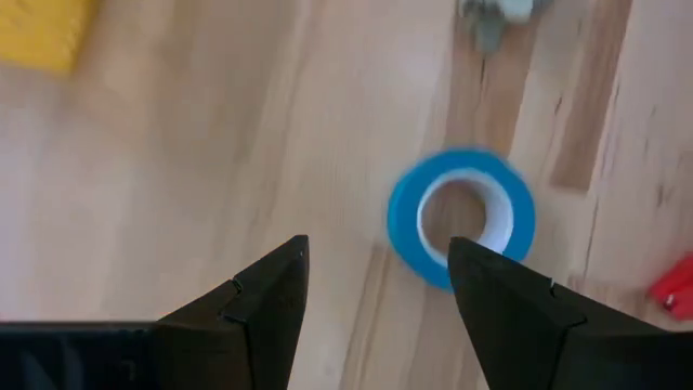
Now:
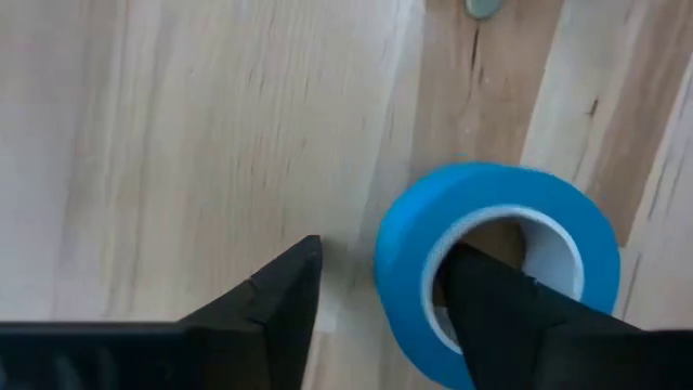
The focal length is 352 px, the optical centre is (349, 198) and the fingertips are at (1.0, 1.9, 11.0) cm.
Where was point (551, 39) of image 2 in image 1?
[529, 61]
